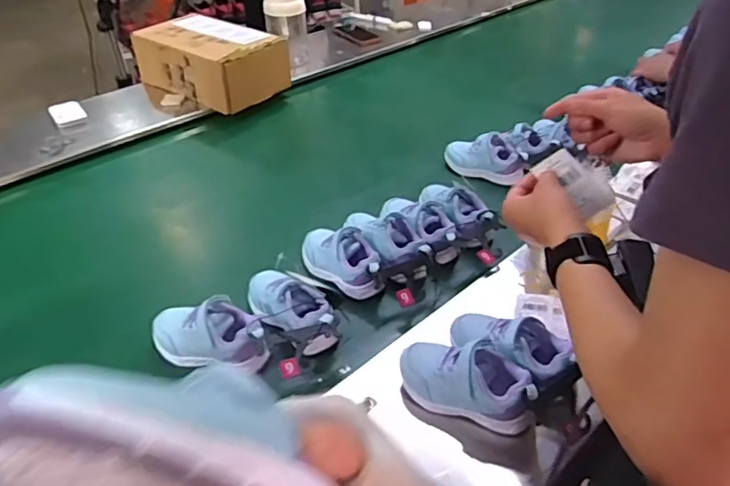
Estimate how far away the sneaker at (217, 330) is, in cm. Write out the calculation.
Edge pixels: (150, 330), (266, 336)
True size across the view ≈ 14.3 cm
Size in the image = √((266 − 150)² + (336 − 330)²) = 116 px
Focal length ≈ 570 px
Distance from the camera = focal length × true size ÷ size in the image = 570 × 14.3 ÷ 116 = 70.3 cm
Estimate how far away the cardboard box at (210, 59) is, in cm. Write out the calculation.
Edge pixels: (136, 65), (291, 65)
True size across the view ≈ 35.8 cm
Size in the image = 291 − 136 = 155 px
Distance from the camera = focal length × true size ÷ size in the image = 570 × 35.8 ÷ 155 = 131.7 cm
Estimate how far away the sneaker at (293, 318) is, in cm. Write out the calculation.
Edge pixels: (252, 277), (337, 343)
True size across the view ≈ 14.2 cm
Size in the image = √((337 − 252)² + (343 − 277)²) = 108 px
Distance from the camera = focal length × true size ÷ size in the image = 570 × 14.2 ÷ 108 = 74.9 cm
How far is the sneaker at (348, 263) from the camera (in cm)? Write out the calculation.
Edge pixels: (303, 263), (380, 263)
True size across the view ≈ 11.3 cm
Size in the image = 380 − 303 = 77 px
Distance from the camera = focal length × true size ÷ size in the image = 570 × 11.3 ÷ 77 = 83.6 cm
